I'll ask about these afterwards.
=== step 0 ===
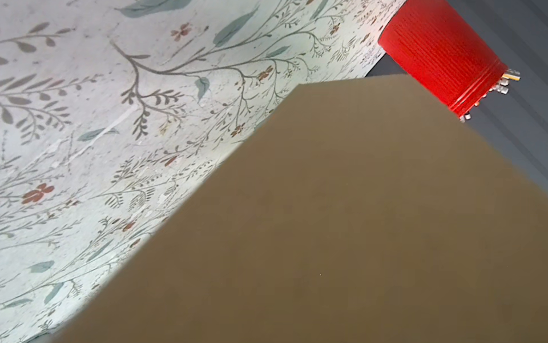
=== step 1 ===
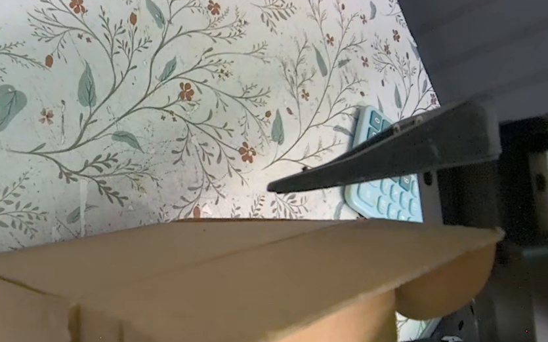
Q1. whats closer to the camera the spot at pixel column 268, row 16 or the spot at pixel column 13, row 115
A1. spot at pixel column 13, row 115

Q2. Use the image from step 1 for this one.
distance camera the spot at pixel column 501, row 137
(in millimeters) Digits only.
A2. 197

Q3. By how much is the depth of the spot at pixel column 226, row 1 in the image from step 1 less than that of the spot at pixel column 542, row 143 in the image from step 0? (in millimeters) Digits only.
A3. 218

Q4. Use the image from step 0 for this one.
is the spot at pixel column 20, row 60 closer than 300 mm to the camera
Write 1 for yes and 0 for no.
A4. 1

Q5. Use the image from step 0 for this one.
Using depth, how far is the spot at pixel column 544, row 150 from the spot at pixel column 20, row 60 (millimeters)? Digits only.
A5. 765

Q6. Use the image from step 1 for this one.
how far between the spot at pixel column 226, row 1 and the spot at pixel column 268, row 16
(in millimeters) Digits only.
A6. 56

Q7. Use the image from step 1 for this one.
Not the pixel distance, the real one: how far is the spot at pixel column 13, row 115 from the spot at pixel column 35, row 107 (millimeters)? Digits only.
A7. 16

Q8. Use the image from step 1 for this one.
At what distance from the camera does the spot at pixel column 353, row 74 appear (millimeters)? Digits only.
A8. 550

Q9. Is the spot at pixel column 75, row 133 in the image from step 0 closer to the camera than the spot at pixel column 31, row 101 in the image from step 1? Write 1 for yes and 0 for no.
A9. 1

